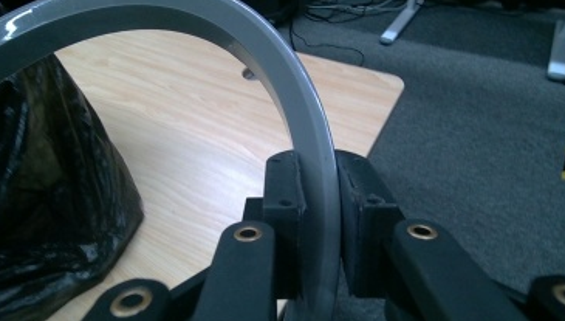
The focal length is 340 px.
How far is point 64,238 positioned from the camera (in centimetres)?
35.9

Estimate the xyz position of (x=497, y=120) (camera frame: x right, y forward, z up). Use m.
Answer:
(0.876, 1.354, 0.164)

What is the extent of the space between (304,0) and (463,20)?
0.900 metres

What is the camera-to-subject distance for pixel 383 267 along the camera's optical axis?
0.076m

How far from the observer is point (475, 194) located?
3.774ft

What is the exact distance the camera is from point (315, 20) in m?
2.009

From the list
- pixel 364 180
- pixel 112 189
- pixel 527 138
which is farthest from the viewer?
pixel 527 138

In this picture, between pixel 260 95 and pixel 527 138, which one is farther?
pixel 527 138

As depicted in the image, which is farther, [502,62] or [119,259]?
[502,62]

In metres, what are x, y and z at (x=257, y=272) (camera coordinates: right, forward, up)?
(-0.004, 0.057, -0.019)

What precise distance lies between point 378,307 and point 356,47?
1325 millimetres

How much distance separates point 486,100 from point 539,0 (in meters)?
0.864

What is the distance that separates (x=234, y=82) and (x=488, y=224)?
37.62 inches

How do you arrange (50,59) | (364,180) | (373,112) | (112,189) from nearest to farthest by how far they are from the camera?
1. (364,180)
2. (50,59)
3. (112,189)
4. (373,112)

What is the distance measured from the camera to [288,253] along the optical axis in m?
0.075

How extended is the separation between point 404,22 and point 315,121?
2.026 m

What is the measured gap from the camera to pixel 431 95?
4.881 feet

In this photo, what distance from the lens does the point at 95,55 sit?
0.705m

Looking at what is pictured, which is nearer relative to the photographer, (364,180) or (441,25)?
(364,180)

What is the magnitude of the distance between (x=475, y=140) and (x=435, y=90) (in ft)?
1.046

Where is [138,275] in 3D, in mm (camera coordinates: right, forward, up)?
(-162, 380, -129)

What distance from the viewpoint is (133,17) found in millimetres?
141

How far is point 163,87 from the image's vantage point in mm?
606
